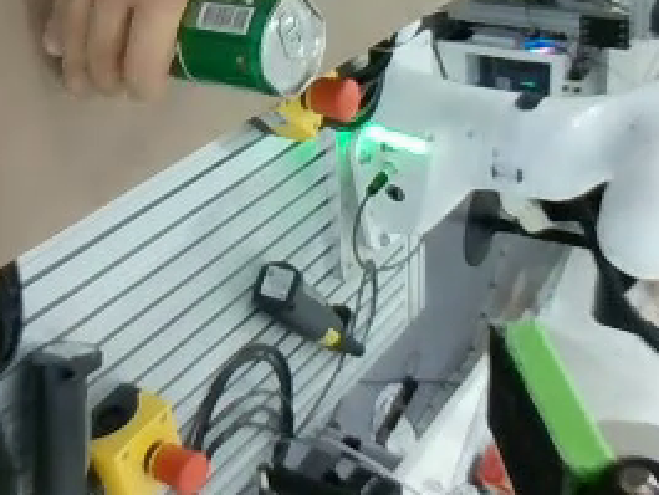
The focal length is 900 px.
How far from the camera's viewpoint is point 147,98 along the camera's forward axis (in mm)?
431

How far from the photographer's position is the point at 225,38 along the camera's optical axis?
400mm

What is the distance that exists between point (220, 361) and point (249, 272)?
9.3 cm

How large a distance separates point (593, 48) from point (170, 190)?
241.7cm

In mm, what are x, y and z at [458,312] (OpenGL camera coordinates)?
(522, -264, -3617)

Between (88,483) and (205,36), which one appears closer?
(205,36)

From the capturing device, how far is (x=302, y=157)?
92.4cm

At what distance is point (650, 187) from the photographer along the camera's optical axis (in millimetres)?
823

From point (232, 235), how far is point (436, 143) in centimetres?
25.2

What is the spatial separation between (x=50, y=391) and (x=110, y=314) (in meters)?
0.108

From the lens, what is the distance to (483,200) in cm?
349.7

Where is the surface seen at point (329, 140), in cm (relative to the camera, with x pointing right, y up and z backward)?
(0.1, 11.4, -96.1)

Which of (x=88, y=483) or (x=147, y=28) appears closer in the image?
(x=147, y=28)

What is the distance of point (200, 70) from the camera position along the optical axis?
1.369ft

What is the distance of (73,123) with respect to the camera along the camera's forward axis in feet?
1.565

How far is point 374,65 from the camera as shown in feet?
3.132

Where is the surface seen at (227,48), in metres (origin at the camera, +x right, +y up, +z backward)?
(-0.046, 0.090, -0.401)

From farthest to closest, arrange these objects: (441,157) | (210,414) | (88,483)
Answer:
(441,157) → (210,414) → (88,483)

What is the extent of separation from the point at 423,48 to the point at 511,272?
2909 millimetres

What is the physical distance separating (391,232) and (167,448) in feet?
1.404

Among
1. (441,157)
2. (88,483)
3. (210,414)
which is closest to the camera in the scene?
(88,483)

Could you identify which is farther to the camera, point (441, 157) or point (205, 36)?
point (441, 157)

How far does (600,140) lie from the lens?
88.5 cm
